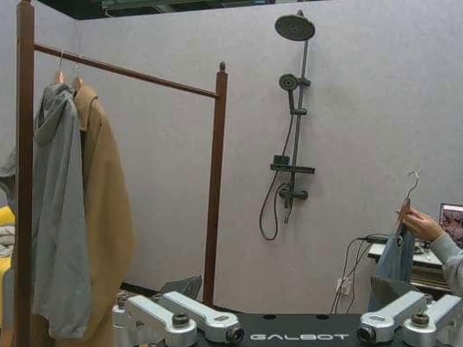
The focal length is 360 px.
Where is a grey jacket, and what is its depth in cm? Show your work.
Pixel: (61, 296)
Opposite edges: (61, 84), (61, 337)
Size in the image = 337 − 84 = 253 px
Actual size ≈ 70.4 cm
Distance from the camera = focal length × actual size / size in the image = 360 × 70.4 / 253 = 100.2 cm
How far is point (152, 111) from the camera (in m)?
2.728
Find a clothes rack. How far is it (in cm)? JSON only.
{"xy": [27, 47], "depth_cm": 103.2}
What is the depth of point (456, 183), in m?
2.001
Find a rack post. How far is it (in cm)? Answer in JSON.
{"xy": [222, 75], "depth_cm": 151.2}
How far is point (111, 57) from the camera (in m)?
2.837
